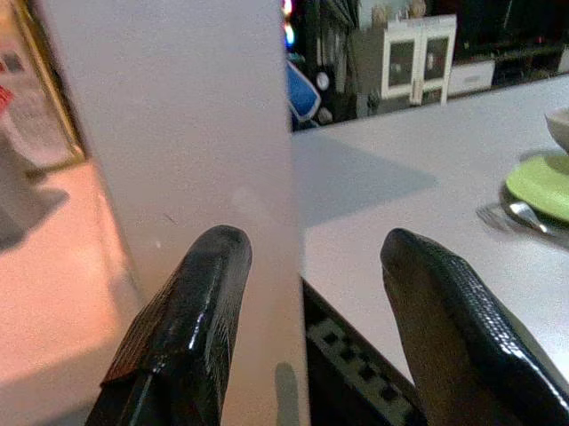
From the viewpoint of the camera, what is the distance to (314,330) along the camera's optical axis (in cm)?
33.0

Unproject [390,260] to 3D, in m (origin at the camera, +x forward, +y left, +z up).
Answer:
(0.098, -0.028, -0.013)

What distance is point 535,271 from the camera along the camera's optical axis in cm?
34.0

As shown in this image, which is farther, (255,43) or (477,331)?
(255,43)

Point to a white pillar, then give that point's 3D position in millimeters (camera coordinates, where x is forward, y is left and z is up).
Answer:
[178, 133], at (152, 46, 33)

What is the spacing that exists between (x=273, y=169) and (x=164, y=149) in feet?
0.179

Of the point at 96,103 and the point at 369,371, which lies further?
the point at 369,371

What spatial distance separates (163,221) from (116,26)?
0.260 ft

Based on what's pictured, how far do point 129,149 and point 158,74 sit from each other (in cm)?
3.2

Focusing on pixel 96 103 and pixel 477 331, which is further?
pixel 96 103

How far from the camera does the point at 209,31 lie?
14.2cm

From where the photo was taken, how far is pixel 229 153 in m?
0.167

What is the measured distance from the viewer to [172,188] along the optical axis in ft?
0.525

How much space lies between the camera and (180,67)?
14.2 cm

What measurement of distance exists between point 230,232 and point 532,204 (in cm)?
45.1

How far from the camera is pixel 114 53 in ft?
0.426

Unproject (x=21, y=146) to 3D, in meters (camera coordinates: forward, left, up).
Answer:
(0.431, 0.318, 0.079)

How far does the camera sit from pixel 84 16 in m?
0.122
